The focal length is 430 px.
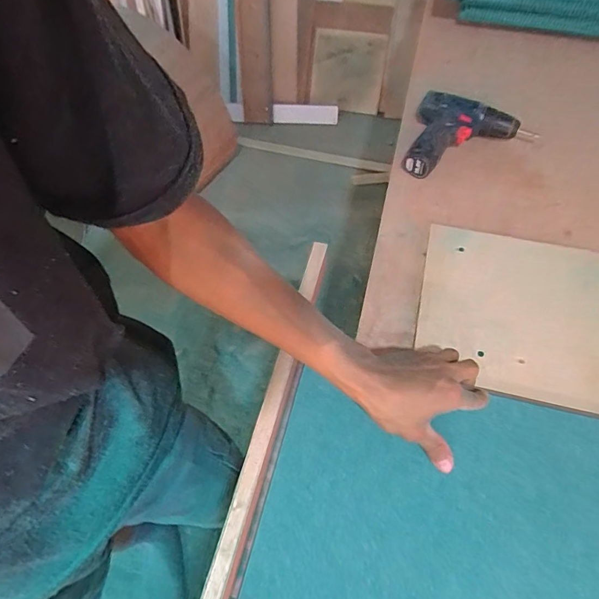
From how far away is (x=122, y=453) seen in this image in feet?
1.509

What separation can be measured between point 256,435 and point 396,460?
14.8 centimetres

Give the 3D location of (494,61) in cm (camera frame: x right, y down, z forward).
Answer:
(42.9, -52.4, 92.8)

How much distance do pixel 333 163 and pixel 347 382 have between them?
165.9 centimetres

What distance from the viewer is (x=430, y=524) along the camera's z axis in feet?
1.364

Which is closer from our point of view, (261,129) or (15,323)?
(15,323)

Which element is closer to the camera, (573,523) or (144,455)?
(573,523)

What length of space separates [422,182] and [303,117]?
1.499 m

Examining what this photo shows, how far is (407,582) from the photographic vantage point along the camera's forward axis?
392 millimetres

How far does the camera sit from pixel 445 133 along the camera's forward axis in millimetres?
699

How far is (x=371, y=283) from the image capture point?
58.8cm

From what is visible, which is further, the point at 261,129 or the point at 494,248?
the point at 261,129

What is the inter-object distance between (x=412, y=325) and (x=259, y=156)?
64.20 inches

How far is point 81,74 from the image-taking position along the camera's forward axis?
0.729 ft

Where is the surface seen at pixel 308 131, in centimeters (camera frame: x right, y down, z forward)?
(4.3, -80.0, 203.4)

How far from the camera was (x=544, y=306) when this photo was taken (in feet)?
1.793

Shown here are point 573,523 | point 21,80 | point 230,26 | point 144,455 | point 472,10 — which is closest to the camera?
point 21,80

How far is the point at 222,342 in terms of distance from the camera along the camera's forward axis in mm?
1458

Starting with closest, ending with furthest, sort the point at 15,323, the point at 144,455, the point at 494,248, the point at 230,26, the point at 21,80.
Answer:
1. the point at 21,80
2. the point at 15,323
3. the point at 144,455
4. the point at 494,248
5. the point at 230,26

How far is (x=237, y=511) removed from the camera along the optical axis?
1.286 feet

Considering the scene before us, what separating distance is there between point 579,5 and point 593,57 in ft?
0.319

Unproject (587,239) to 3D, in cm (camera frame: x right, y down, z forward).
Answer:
(41.3, -8.6, 60.6)

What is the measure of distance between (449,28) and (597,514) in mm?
995
